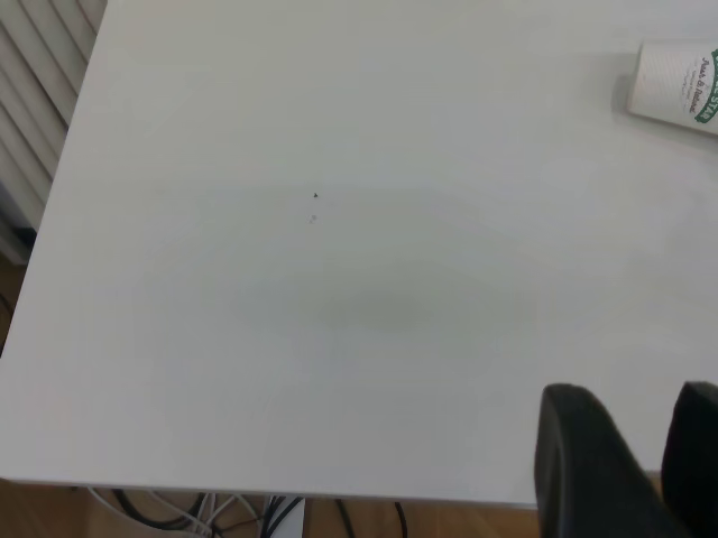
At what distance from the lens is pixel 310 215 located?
553mm

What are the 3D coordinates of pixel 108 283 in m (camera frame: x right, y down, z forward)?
(-0.199, 0.004, 0.533)

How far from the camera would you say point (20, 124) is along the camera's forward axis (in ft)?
3.959

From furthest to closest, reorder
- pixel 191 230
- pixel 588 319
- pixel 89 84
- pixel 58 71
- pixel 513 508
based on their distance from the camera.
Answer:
1. pixel 58 71
2. pixel 89 84
3. pixel 191 230
4. pixel 588 319
5. pixel 513 508

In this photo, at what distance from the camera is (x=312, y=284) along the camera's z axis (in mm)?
527

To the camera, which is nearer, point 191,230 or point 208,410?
point 208,410

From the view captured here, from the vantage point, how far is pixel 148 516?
1530 millimetres

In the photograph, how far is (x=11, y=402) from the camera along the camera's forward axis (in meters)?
0.495

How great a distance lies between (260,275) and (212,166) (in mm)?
112

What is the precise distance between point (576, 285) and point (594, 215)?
0.064m

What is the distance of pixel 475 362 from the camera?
19.55 inches

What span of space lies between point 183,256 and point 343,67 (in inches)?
8.85

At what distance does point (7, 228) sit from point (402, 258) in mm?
1240

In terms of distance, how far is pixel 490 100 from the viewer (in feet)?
1.959

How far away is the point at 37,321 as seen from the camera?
52.1 centimetres

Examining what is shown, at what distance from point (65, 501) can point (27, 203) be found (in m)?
0.674

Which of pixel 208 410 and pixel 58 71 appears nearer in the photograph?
pixel 208 410

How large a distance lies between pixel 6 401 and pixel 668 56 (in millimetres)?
540

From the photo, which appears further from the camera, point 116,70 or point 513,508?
point 116,70

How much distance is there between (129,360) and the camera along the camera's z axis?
0.505 meters

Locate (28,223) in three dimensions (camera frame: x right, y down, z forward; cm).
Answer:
(-69.5, -11.1, 142.7)

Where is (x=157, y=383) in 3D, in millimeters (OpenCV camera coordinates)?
(-150, 77, 497)

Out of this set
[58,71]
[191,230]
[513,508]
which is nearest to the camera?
[513,508]
